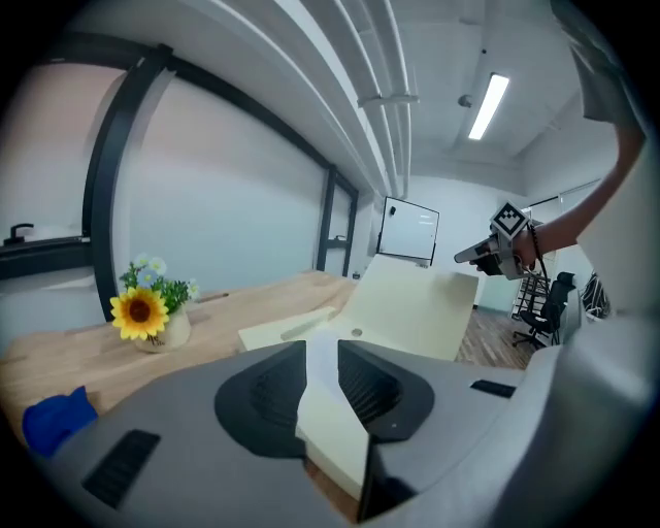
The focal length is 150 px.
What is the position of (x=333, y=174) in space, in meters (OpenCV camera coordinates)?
(0.080, -0.986, 1.552)

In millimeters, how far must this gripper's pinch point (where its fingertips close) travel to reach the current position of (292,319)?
236

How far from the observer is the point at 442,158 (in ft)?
7.90

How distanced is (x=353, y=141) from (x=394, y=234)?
1.46 meters

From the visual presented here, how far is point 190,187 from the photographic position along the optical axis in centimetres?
55.1

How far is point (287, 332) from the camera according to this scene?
0.905ft

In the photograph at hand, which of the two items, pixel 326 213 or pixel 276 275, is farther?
pixel 326 213

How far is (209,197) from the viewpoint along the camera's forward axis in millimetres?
655

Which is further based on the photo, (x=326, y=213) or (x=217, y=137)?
(x=326, y=213)

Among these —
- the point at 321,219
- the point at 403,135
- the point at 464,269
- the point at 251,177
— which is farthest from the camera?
the point at 464,269

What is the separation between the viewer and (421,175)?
2665 millimetres

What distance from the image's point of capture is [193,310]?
35.0 centimetres

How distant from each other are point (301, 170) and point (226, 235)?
34.25 inches

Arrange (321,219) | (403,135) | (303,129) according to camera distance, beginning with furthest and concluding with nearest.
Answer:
(321,219), (403,135), (303,129)

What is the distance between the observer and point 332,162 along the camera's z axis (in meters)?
1.47

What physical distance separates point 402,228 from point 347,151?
60.64 inches

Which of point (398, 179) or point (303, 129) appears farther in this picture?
point (398, 179)

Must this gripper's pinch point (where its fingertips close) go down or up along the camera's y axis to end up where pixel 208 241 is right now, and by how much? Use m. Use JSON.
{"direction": "up", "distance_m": 0.175}

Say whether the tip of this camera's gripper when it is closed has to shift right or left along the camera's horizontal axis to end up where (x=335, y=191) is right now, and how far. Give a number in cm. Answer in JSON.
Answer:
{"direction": "right", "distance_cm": 10.8}

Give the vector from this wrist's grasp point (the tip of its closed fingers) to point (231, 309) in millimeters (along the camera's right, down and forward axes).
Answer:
(-289, 81, 298)

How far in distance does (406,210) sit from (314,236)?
5.374 feet

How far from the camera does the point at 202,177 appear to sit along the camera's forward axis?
589mm

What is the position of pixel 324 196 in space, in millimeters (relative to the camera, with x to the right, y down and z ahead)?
(-22, -757, 1626)

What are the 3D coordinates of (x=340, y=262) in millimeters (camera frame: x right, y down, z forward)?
(229, -34, 2427)

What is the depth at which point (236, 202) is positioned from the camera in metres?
0.80

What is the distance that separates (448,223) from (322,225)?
2646 millimetres

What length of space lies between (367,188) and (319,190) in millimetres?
967
